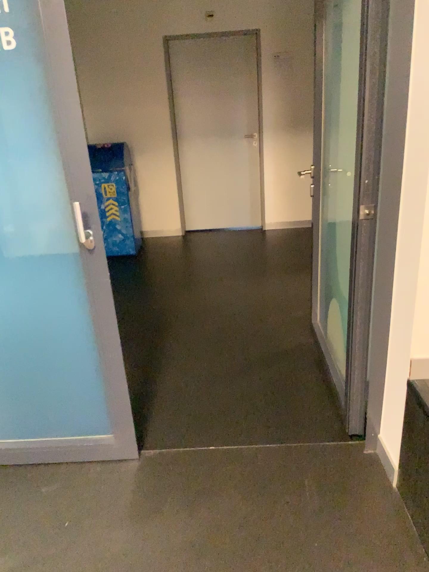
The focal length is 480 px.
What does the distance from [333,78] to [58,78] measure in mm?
1489

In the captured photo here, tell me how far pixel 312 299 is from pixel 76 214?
170 cm

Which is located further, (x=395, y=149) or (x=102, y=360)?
(x=102, y=360)

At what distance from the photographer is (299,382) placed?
2557 millimetres

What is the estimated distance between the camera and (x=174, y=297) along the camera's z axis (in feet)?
12.4

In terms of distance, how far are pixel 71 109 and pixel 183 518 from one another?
147 centimetres

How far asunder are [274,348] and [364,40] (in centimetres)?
184

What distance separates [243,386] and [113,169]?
285 cm

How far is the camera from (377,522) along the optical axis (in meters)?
1.67

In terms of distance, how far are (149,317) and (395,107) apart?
2356 mm

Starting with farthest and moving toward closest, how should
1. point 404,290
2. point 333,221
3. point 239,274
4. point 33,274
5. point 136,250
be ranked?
point 136,250, point 239,274, point 333,221, point 33,274, point 404,290

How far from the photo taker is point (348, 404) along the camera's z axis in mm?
2068

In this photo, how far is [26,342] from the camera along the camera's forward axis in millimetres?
1893

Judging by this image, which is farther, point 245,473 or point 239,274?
point 239,274

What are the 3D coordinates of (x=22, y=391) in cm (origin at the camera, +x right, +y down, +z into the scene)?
(-80, 47, 200)

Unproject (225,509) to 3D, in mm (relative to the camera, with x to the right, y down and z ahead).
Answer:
(45, 850, 1765)

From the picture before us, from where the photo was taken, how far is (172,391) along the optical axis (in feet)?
8.40

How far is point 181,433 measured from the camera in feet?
7.19

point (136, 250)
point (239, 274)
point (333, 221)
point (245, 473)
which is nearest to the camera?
point (245, 473)

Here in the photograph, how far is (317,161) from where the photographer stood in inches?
98.7

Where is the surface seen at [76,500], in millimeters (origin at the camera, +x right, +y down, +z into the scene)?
(-535, 858, 1853)

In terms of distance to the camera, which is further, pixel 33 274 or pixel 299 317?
pixel 299 317

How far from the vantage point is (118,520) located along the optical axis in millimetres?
1753
